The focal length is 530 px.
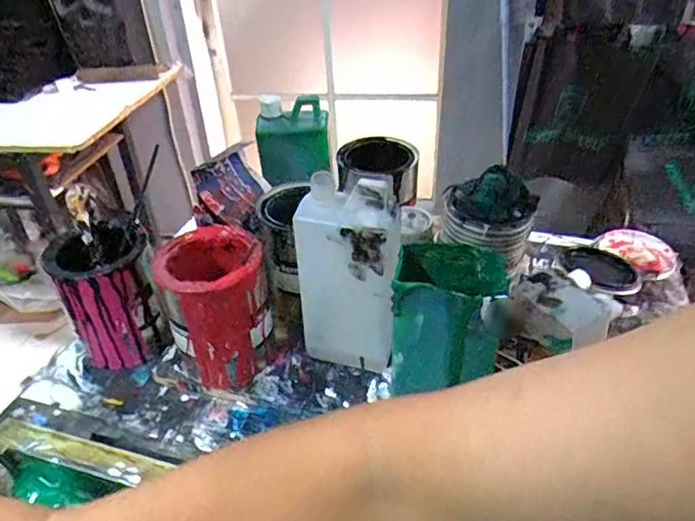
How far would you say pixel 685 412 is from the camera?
0.207 metres

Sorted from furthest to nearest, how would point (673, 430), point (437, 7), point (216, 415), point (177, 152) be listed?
point (177, 152) > point (437, 7) > point (216, 415) > point (673, 430)

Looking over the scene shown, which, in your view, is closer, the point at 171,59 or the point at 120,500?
the point at 120,500

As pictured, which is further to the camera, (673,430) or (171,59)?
(171,59)

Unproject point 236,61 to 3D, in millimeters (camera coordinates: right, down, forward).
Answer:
(-524, -937, 2500)

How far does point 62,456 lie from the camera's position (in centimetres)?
49.4

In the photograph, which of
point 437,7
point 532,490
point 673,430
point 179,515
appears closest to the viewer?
point 673,430

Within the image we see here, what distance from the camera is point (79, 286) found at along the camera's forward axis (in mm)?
559

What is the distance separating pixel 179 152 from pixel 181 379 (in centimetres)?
171.5

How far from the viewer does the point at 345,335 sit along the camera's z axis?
0.578 metres

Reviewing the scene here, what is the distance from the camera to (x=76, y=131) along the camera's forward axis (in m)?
1.748

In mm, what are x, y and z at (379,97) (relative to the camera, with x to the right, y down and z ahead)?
(139, -700, 2282)

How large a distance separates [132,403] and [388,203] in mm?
366

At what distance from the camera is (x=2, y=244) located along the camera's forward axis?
1.926 metres

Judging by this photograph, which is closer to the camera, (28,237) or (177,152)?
(28,237)

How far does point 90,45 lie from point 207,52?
1.438 ft

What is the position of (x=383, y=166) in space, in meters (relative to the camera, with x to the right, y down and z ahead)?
(0.047, -0.124, 0.706)

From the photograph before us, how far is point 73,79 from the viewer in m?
1.675

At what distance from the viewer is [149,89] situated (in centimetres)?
175.3

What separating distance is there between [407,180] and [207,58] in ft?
5.149

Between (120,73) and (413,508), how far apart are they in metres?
1.785

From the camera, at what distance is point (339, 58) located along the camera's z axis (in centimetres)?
223.7

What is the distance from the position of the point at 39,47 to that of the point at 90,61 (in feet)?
0.470
